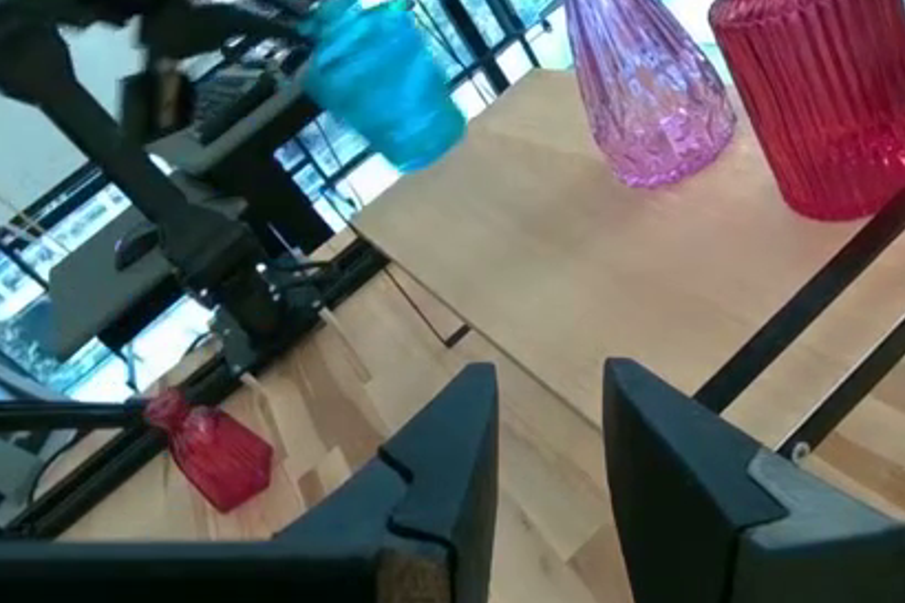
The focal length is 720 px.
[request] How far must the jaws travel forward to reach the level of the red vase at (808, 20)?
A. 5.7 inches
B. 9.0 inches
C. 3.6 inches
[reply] A
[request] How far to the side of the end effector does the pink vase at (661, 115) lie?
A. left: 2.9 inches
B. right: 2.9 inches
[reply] B
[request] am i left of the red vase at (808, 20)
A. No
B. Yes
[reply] B
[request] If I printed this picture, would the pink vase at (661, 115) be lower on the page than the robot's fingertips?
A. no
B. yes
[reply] A
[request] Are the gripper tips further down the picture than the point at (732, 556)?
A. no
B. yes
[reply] A
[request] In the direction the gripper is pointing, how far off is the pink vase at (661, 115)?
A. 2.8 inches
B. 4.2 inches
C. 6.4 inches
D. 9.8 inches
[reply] D
